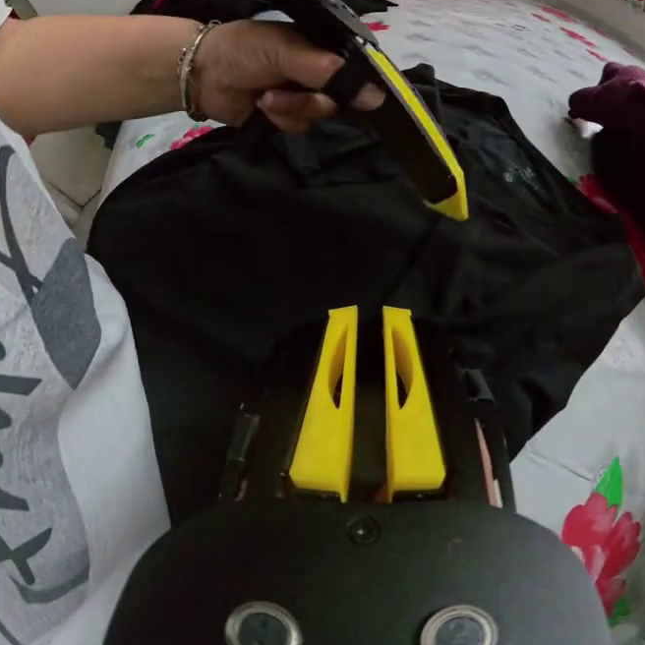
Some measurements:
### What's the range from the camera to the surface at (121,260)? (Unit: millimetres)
331 mm

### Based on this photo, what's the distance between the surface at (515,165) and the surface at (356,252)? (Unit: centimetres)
24.8 cm

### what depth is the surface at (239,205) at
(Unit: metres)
0.303 m

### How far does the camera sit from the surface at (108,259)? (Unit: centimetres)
33.8 cm

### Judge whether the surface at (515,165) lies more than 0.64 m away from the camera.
no

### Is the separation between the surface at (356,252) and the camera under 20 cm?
no

